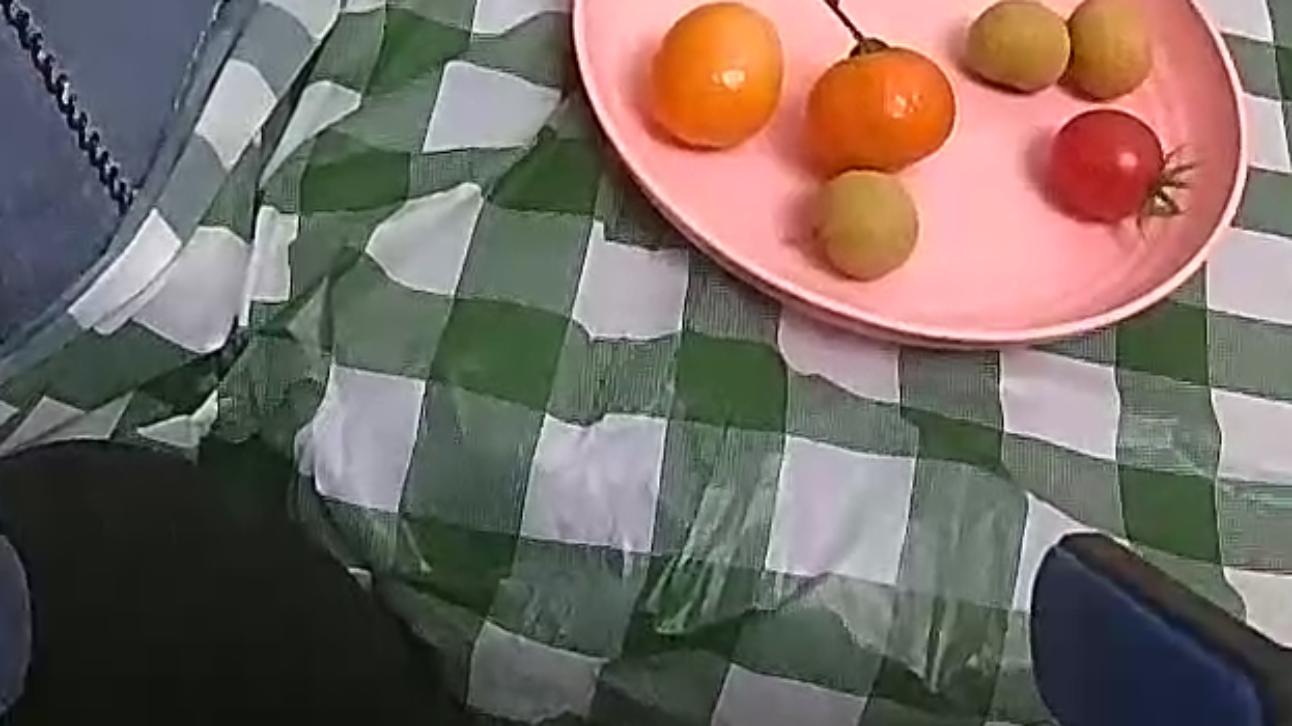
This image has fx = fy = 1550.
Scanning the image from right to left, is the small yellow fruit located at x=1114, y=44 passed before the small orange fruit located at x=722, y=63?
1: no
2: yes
2
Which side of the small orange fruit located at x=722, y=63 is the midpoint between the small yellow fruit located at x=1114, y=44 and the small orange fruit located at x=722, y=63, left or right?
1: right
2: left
1
